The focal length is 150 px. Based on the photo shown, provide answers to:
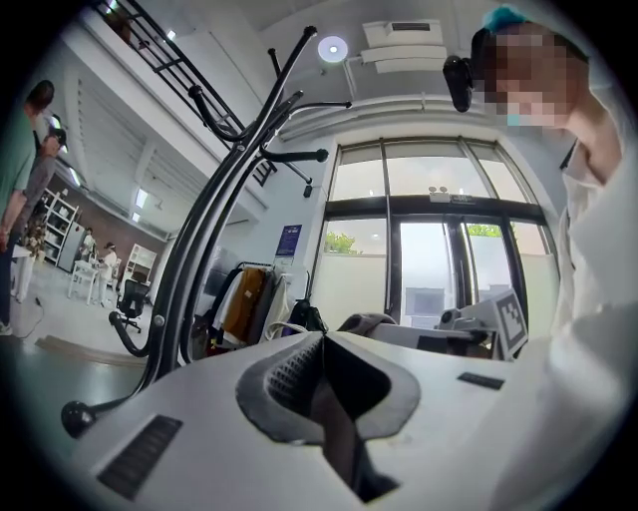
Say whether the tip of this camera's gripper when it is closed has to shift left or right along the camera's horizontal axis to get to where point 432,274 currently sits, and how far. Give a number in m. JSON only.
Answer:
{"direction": "right", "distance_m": 1.198}

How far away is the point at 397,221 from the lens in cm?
181.1

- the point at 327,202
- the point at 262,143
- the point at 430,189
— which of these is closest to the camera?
the point at 262,143

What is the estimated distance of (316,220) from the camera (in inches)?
77.82

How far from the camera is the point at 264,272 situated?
4.932ft

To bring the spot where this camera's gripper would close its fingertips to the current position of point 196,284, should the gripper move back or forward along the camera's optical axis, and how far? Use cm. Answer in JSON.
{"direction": "forward", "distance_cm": 4.1}

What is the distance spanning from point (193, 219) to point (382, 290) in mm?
1689

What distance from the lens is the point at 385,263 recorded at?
5.399 feet

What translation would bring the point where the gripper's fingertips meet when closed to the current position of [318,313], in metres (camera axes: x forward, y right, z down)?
(1.132, -0.041, 0.435)

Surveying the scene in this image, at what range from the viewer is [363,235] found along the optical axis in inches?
75.32

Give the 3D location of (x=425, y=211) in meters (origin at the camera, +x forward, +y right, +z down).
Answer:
(1.648, 1.308, -0.587)

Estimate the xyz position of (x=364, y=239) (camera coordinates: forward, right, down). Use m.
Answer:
(1.889, 0.543, -0.234)

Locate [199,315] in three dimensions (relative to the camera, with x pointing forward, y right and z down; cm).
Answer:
(143.4, -146.4, 70.3)

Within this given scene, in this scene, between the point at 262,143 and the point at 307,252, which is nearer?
the point at 262,143

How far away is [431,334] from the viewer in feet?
0.341

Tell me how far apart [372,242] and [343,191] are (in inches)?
43.46

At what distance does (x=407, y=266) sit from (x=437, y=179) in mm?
1584

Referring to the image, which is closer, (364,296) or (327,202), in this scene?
(364,296)

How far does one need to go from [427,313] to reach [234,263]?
8.218 feet

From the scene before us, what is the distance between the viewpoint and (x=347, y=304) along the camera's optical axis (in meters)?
1.640

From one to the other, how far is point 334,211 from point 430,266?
4.765 feet

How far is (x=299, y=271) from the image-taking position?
1463mm

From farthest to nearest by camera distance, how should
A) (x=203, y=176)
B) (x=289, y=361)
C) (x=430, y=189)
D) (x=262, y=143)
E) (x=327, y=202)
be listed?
(x=327, y=202), (x=430, y=189), (x=203, y=176), (x=262, y=143), (x=289, y=361)

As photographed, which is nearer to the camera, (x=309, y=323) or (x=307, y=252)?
(x=309, y=323)

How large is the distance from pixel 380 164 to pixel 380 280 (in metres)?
2.087

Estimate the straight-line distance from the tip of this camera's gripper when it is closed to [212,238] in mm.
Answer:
183

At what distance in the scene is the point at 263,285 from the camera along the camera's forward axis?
4.607 feet
